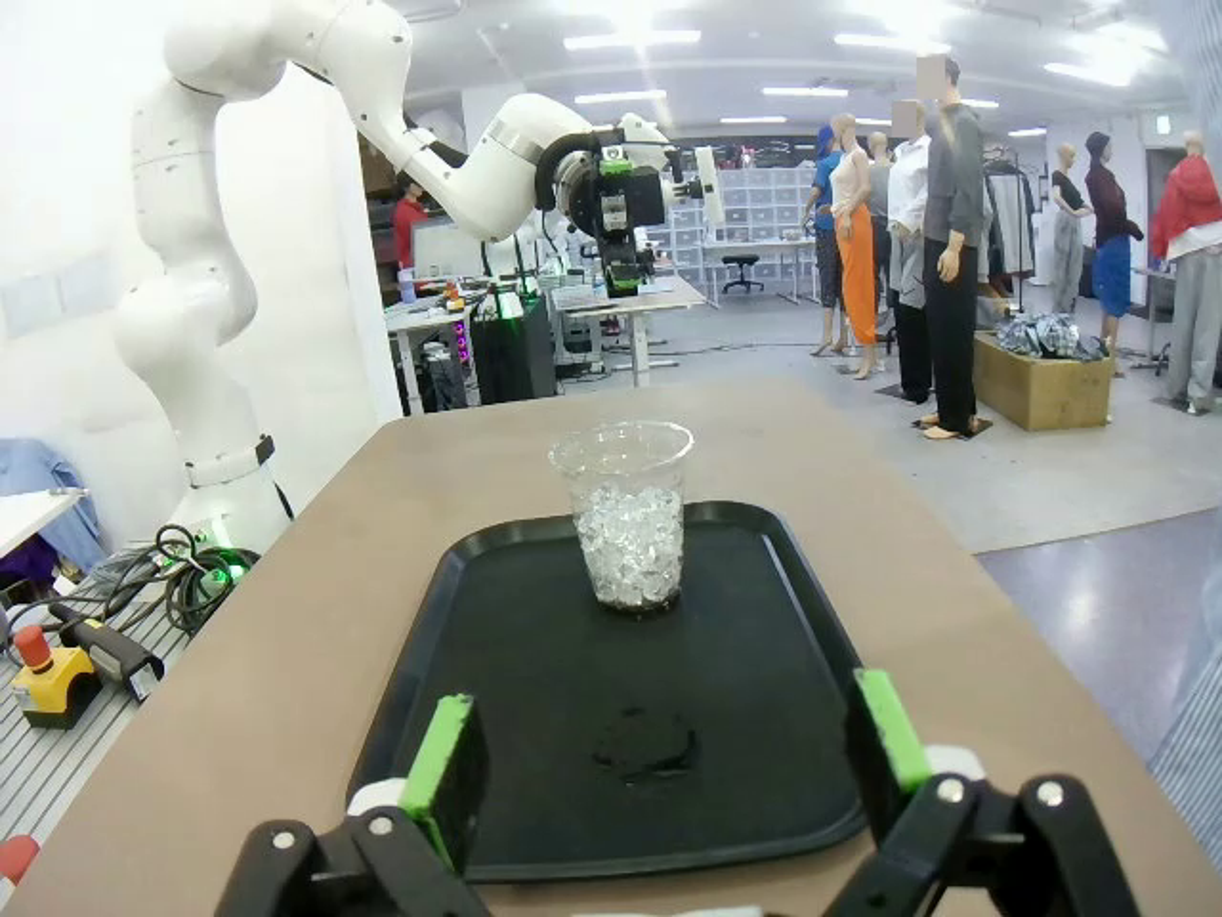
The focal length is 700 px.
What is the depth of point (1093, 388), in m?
3.03
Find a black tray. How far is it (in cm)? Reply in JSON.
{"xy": [663, 744], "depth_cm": 30.9}
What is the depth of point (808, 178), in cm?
528.5
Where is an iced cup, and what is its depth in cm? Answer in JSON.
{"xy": [621, 511], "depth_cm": 38.7}
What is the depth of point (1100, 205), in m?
3.37
